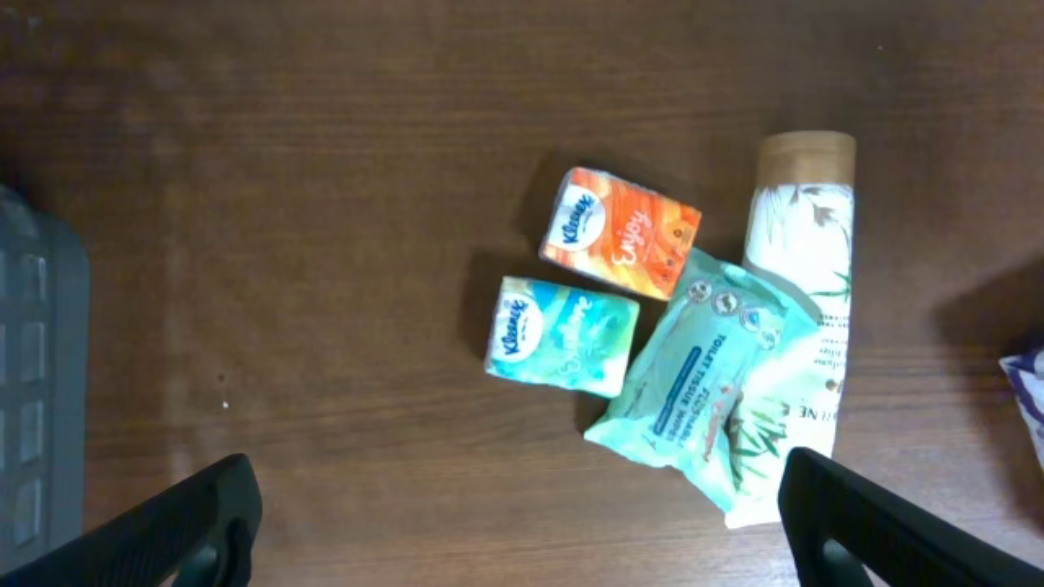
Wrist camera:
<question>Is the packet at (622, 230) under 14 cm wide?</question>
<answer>yes</answer>
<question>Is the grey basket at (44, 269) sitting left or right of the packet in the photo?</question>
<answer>left</answer>
